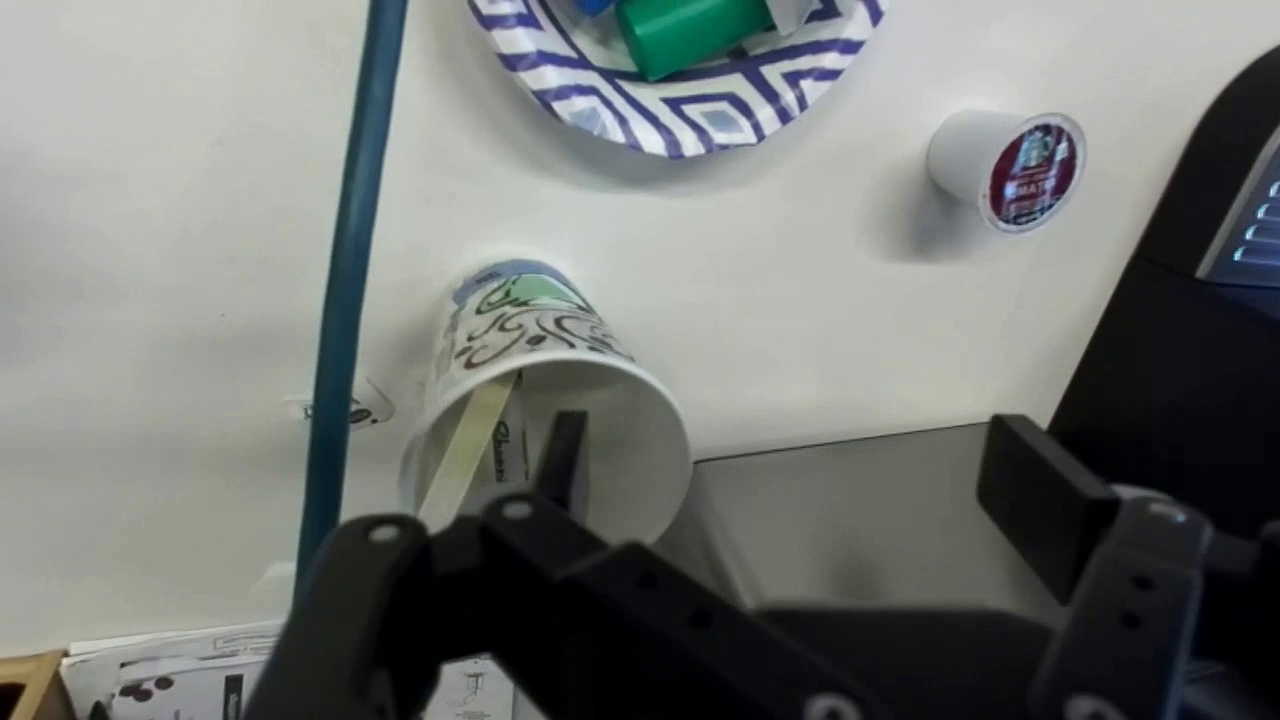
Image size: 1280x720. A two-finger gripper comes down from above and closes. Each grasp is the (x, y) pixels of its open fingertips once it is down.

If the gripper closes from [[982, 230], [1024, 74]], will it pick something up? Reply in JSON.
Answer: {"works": true}

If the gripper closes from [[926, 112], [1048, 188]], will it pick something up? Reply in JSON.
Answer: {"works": true}

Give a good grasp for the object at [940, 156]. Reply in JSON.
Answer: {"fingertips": [[946, 233], [1031, 76]]}

